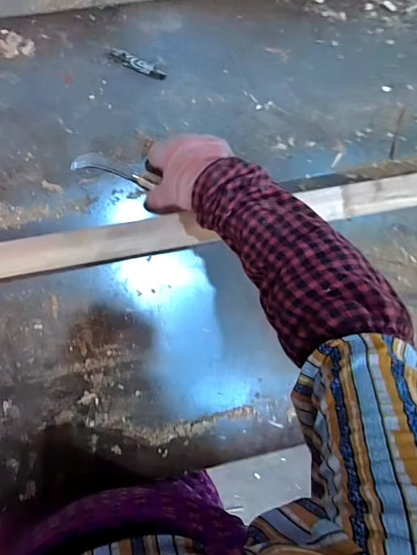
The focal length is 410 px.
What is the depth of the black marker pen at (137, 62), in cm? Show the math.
Edge pixels: (109, 51), (165, 77)
Actual size across the view ≈ 9.0 cm
Apparent size = sqrt((165 - 109)^2 + (77 - 51)^2) = 62 px
Distance = focal length * actual size / apparent size = 410 * 9.0 / 62 = 59.5 cm
